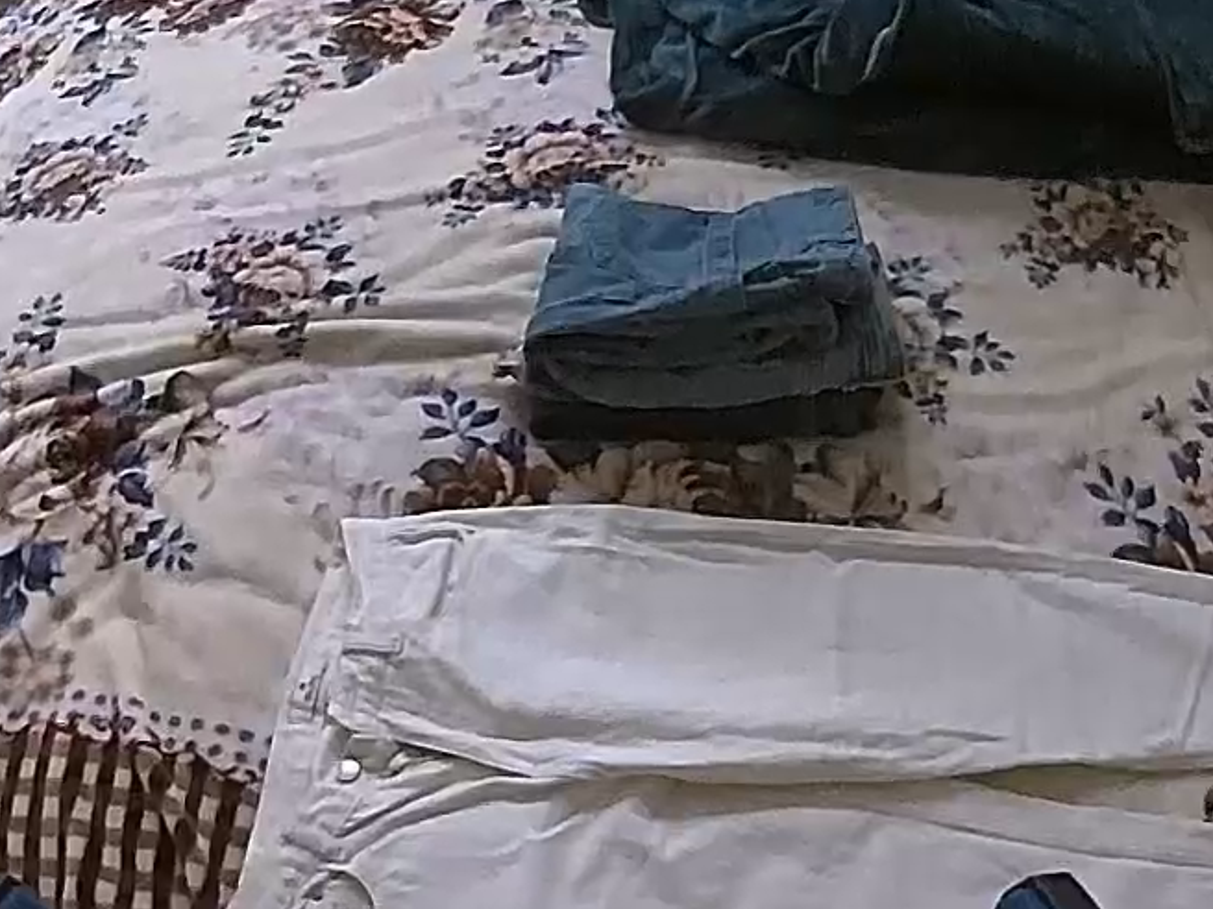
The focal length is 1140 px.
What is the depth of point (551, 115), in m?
1.19
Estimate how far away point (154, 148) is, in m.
1.23
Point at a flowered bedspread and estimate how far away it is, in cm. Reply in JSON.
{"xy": [185, 290], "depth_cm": 107.8}
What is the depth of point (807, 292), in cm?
83.4
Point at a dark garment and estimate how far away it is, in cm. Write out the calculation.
Pixel: (749, 324)
Edges: (533, 313), (892, 313)
Size in the image = 892 - 533 = 359 px
Physical size ≈ 28.7 cm
Distance from the camera = focal length × physical size / size in the image = 1140 × 28.7 / 359 = 91.1 cm
